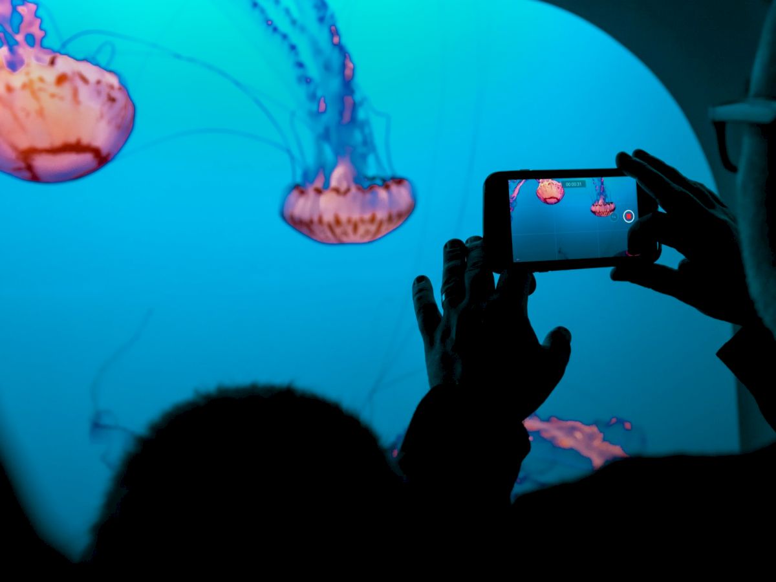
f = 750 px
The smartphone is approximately 8.5 centimetres in width.
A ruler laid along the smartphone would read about 14.9 centimetres.
